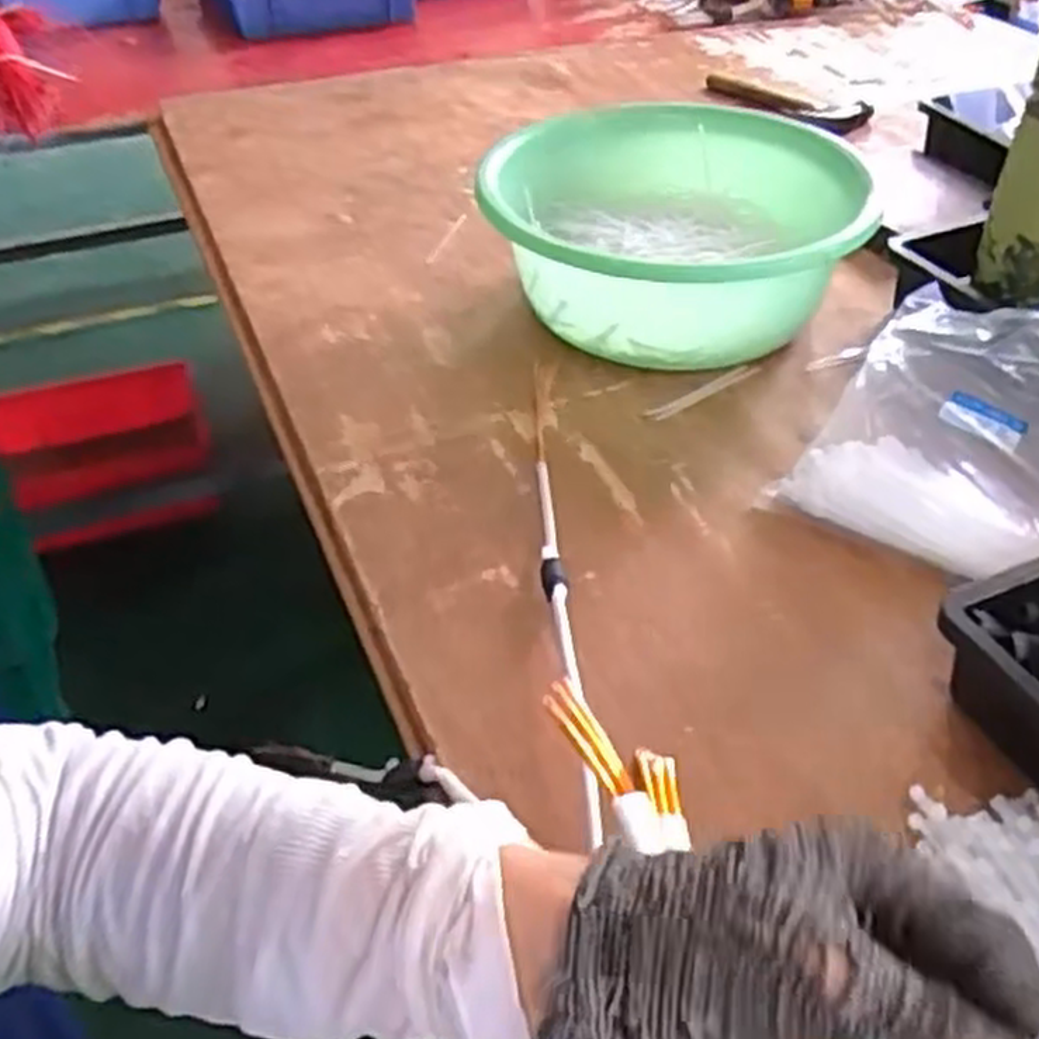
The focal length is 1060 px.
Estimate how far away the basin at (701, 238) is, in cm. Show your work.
Edges: (476, 205), (880, 205)
Real size: about 33.8 cm
Apparent size = 880 - 476 = 404 px
Distance = focal length * real size / apparent size = 1060 * 33.8 / 404 = 88.7 cm
